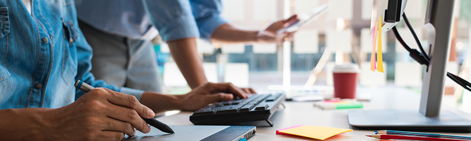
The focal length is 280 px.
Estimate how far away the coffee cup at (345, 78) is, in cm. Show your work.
Edge pixels: (345, 63), (345, 98)
True size ≈ 13.5 cm
Size in pixels = 98 - 63 = 35 px
Depth = focal length × true size / size in pixels = 280 × 13.5 / 35 = 108.0 cm
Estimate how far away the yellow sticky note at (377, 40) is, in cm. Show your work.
Edge pixels: (379, 16), (381, 72)
True size ≈ 10.6 cm
Size in pixels = √((381 - 379)² + (72 - 16)²) = 56 px
Depth = focal length × true size / size in pixels = 280 × 10.6 / 56 = 53.0 cm
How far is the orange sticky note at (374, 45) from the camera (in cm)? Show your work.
Edge pixels: (374, 26), (373, 71)
True size ≈ 10.2 cm
Size in pixels = √((374 - 373)² + (71 - 26)²) = 45 px
Depth = focal length × true size / size in pixels = 280 × 10.2 / 45 = 63.5 cm
